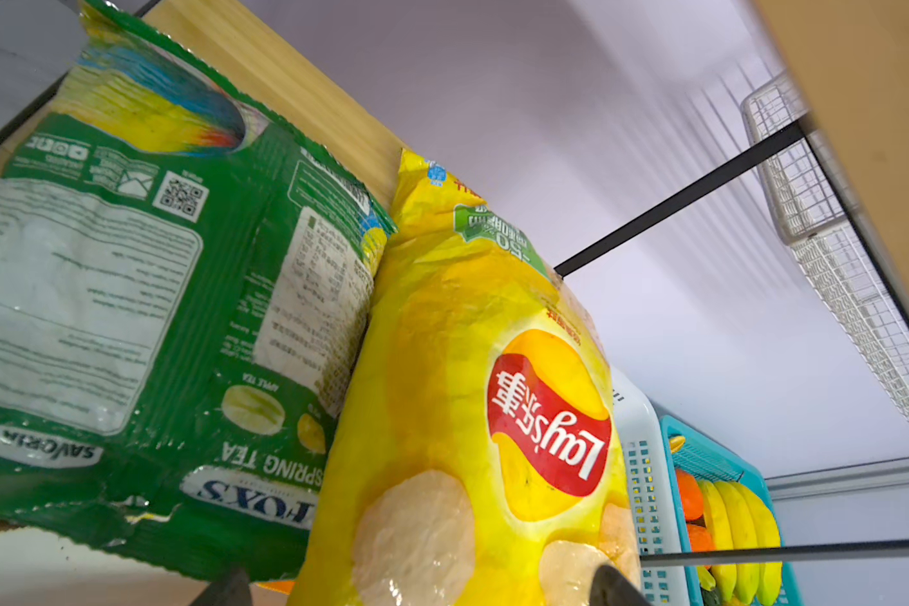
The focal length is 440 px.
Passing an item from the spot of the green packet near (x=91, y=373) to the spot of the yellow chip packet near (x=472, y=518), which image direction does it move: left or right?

right

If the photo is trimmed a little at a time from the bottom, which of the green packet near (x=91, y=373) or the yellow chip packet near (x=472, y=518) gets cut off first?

the yellow chip packet

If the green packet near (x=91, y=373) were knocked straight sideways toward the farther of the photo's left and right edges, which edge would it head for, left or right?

right

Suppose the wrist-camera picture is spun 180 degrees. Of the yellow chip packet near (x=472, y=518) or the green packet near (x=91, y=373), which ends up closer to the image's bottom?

the green packet

